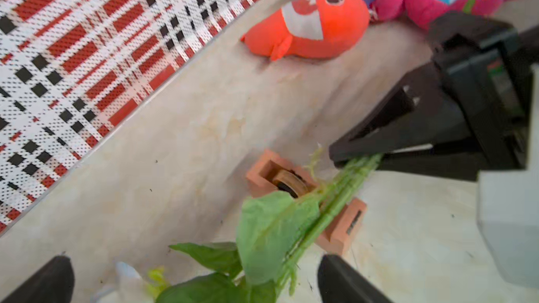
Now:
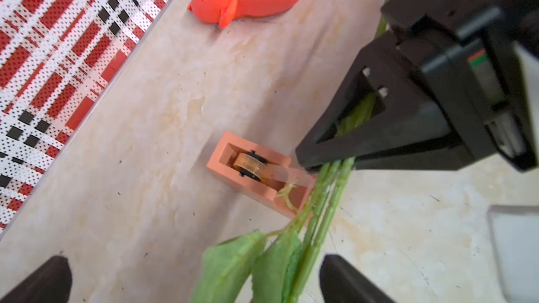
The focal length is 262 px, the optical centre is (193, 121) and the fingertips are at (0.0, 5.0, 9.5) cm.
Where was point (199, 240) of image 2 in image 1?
[223, 247]
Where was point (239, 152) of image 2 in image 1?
[279, 169]
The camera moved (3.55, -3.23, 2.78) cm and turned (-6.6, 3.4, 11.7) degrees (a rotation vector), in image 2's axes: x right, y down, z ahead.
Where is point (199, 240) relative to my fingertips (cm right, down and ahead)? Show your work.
Match in image 1: (223, 247)
Lens distortion: small
With the camera's turn undone = (223, 247) rotated by (6.6, -3.4, -11.7) degrees = (227, 205)
Disparity in y = 205 - 240 = -35 px
Pixels from centre = 205 - 121 = 84 px
Depth = (focal length * move down - pixels from centre * move ahead) / disparity = (262 * (-3.23) - 84 * 2.78) / (-35) = (-846.26 - 233.52) / (-35) = -1079.78 / (-35) = 30.9 cm
Right of the camera: about 0.7 cm
Down from the camera: about 13.2 cm
From the fingertips = (right, down, depth) - fingertips = (0.7, 13.2, 30.9) - (0.0, 5.0, 9.5) = (0.7, 8.2, 21.4) cm
Would closing now pinch that exact spot? no
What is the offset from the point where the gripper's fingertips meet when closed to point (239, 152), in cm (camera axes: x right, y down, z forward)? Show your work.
Match in image 1: (279, 169)
Lens distortion: small
With the camera's turn undone = (279, 169) rotated by (6.6, -3.4, -11.7) degrees = (266, 122)
Disparity in y = 122 - 152 = -30 px
Pixels from centre = 122 - 121 = 1 px
Depth = (focal length * move down - pixels from centre * move ahead) / disparity = (262 * (-3.23) - 1 * 2.78) / (-30) = (-846.26 - 2.78) / (-30) = -849.04 / (-30) = 28.3 cm
Right of the camera: about 4.9 cm
Down from the camera: about 3.2 cm
From the fingertips = (right, down, depth) - fingertips = (4.9, 3.2, 28.3) - (0.0, 5.0, 9.5) = (4.9, -1.8, 18.8) cm
Would closing now pinch that exact spot? no
